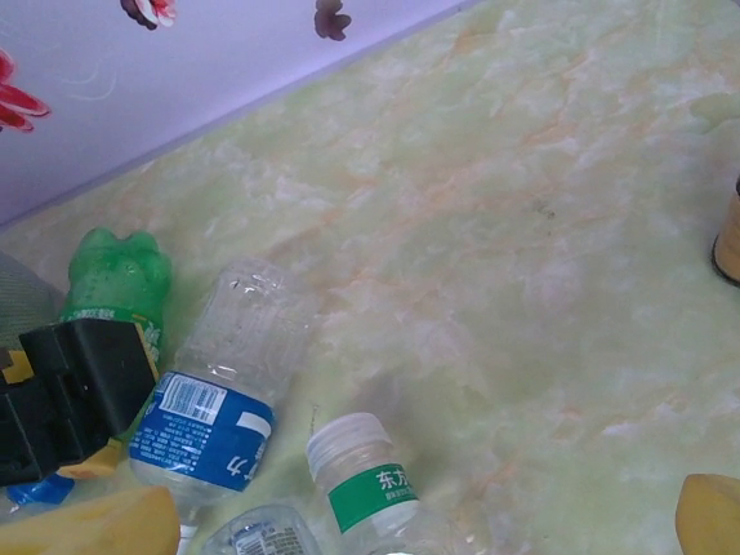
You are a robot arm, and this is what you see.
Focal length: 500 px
Prompt: Which way should the green bottle near [119, 276] slide to reach the farther side edge of the photo, right or left?
Response: Right.

Prompt: In the unaltered camera image, is the green bottle near [119, 276] to the right or left of the gripper?
Response: Left.

